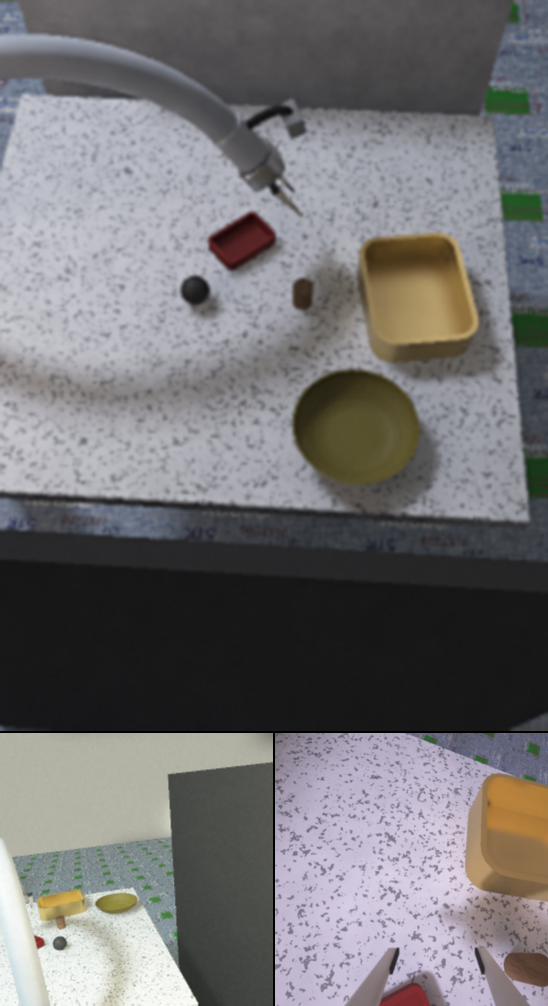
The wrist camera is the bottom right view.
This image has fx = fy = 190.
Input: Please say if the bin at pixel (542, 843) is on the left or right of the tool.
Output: right
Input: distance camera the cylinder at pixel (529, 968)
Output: 17.4 centimetres
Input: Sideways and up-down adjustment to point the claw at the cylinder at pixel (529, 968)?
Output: right 8.6 centimetres; down 4.9 centimetres
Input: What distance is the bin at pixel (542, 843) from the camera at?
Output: 27.5 centimetres
